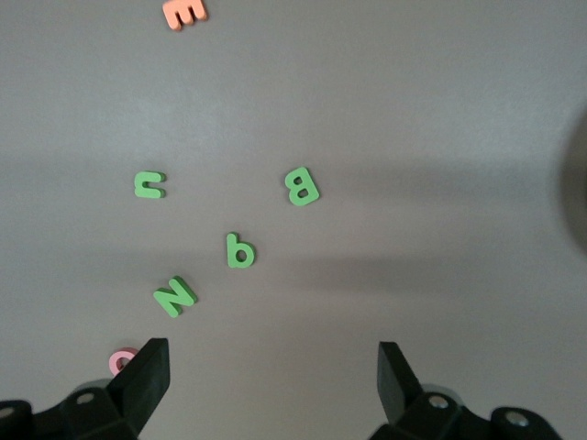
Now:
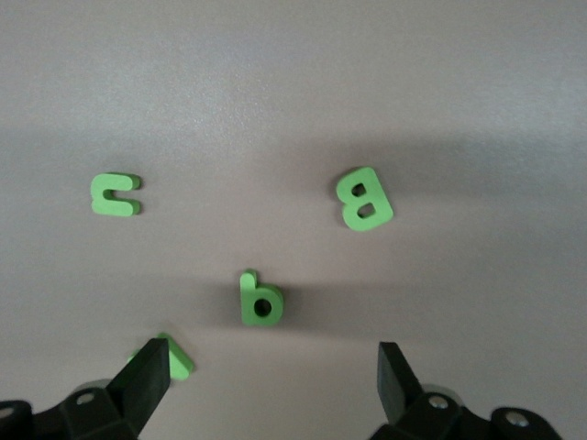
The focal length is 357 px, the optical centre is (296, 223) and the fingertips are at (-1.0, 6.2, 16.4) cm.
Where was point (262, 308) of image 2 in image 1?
[241, 256]
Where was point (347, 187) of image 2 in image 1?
[290, 179]
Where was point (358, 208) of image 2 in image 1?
[297, 192]
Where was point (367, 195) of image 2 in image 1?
[303, 184]
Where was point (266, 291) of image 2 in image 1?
[243, 245]
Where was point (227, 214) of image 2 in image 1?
[218, 197]
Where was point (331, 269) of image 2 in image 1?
[283, 231]
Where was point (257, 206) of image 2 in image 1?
[237, 192]
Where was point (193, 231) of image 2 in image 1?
[197, 207]
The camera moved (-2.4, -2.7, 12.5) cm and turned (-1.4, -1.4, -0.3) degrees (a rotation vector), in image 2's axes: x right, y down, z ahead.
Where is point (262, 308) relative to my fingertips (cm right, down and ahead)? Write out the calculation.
Match in image 1: (241, 256)
Lens distortion: small
Without the rotation = (241, 256) rotated by (1.4, 1.4, 0.3) degrees = (250, 247)
Parallax in y = 247 - 308 = -61 px
Pixels from centre = 247 - 223 = 24 px
Depth = (focal length · move down - pixels from centre · move ahead) / parallax = (357 · (-2.7) - 24 · 12.5) / (-61) = (-963.9 - 300) / (-61) = -1263.9 / (-61) = 20.7 cm
Right of the camera = (x - centre x) · depth / focal length = (262 - 296) · 20.7 / 357 = -2.0 cm
Down from the camera = (y - centre y) · depth / focal length = (308 - 223) · 20.7 / 357 = 4.9 cm
From the fingertips = (right, down, depth) - fingertips = (-2.0, 4.9, 20.7) - (-1.0, 6.2, 16.4) = (-1.0, -1.3, 4.3) cm
Between the fingers? no
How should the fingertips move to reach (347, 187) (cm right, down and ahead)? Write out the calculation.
Match in image 1: (290, 179)
Lens distortion: small
Without the rotation = (290, 179) rotated by (1.4, 1.4, 0.3) degrees = (299, 170)
Parallax in x = 299 - 347 = -48 px
Pixels from centre = 299 - 296 = 3 px
Depth = (focal length · move right - pixels from centre · move ahead) / parallax = (357 · (-2.4) - 3 · 12.5) / (-48) = (-856.8 - 37.5) / (-48) = -894.3 / (-48) = 18.6 cm
Right of the camera = (x - centre x) · depth / focal length = (347 - 296) · 18.6 / 357 = 2.7 cm
Down from the camera = (y - centre y) · depth / focal length = (187 - 223) · 18.6 / 357 = -1.9 cm
From the fingertips = (right, down, depth) - fingertips = (2.7, -1.9, 18.6) - (-1.0, 6.2, 16.4) = (3.7, -8.1, 2.2) cm
Between the fingers? no
